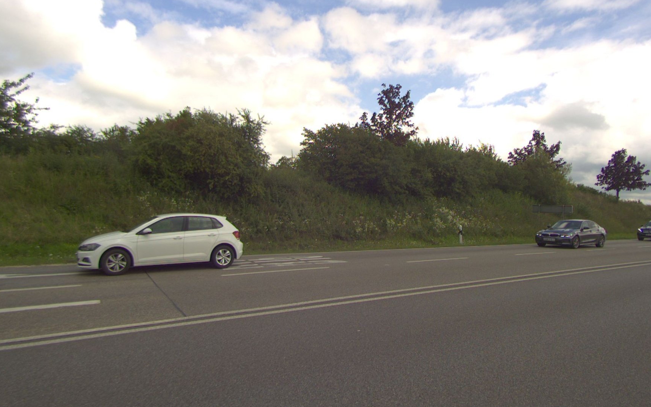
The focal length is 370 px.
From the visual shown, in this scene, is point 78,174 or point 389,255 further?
point 78,174

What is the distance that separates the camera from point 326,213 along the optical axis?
20.4m

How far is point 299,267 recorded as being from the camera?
31.4ft

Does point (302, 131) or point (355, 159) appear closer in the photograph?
point (355, 159)

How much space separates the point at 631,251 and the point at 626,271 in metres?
7.64

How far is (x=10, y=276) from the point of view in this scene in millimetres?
7785

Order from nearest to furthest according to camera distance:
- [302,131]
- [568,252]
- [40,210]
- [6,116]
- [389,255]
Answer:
[389,255], [40,210], [568,252], [6,116], [302,131]

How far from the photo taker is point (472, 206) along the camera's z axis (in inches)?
1100

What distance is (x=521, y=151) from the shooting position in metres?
37.9

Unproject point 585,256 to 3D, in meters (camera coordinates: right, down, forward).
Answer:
(9.39, 1.84, 13.73)

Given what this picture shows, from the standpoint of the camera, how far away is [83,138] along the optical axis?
69.9 ft

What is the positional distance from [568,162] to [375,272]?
33.5m

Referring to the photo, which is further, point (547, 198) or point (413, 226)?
point (547, 198)

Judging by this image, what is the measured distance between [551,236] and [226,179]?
16967mm

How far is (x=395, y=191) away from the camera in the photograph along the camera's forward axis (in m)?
26.0

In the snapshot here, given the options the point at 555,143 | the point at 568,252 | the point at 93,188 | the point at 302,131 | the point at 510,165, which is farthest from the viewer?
the point at 555,143

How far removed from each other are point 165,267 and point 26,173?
10.7 meters

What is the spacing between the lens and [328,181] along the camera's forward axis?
992 inches

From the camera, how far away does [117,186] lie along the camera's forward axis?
16.0 m

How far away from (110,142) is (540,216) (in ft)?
105

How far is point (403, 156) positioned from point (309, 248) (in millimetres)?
13709

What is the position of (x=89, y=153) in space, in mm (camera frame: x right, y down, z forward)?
(-13290, -2714, 20531)

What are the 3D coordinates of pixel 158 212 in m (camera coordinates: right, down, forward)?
(-7.16, 0.38, 15.75)
